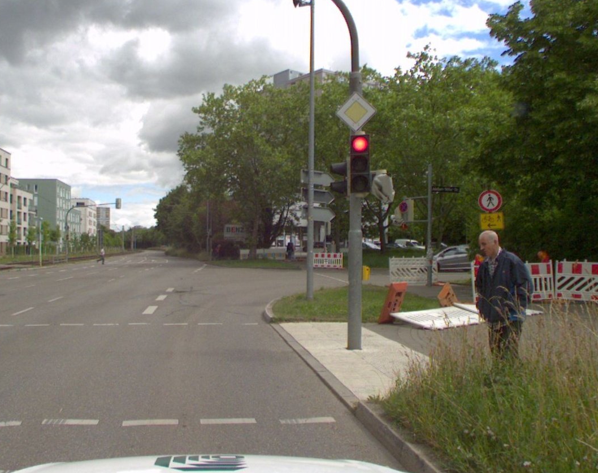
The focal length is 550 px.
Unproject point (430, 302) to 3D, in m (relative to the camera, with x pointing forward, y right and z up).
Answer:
(14.46, 3.11, -1.64)

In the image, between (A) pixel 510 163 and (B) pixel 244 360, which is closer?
(B) pixel 244 360

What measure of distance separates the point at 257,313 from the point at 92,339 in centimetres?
464

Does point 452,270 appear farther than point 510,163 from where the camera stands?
Yes

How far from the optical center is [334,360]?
7380 mm

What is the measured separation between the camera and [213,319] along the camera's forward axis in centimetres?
1138

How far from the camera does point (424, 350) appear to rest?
169 inches

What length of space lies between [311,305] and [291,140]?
34.2m

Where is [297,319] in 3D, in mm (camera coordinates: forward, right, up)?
(11182, -104, -1651)

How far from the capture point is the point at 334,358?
7.49m

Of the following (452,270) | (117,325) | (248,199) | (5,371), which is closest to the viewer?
(5,371)

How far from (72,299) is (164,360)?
30.4 ft

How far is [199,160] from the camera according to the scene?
41.3 m

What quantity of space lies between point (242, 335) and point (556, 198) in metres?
15.5

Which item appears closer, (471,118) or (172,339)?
(172,339)

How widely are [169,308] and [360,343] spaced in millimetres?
6214

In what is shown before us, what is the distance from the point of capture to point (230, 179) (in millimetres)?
44687

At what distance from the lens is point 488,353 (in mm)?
4621

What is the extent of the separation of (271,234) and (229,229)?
14.1 ft

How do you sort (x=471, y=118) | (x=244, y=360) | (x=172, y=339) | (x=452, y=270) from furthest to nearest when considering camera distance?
1. (x=452, y=270)
2. (x=471, y=118)
3. (x=172, y=339)
4. (x=244, y=360)

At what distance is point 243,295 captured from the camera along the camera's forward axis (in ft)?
54.6

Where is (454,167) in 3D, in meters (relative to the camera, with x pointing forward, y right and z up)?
(18.35, 4.62, 2.08)

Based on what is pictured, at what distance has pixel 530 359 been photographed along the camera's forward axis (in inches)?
179
